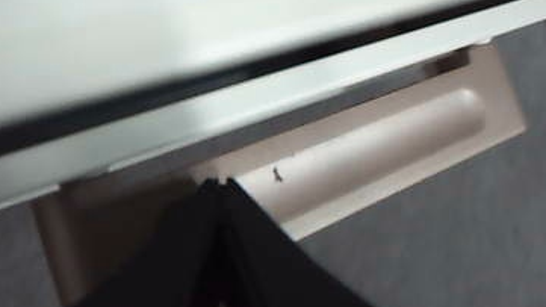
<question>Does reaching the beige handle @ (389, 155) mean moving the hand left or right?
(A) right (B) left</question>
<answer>A</answer>
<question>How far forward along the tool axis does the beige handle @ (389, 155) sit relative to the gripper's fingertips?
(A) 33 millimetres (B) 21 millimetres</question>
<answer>A</answer>
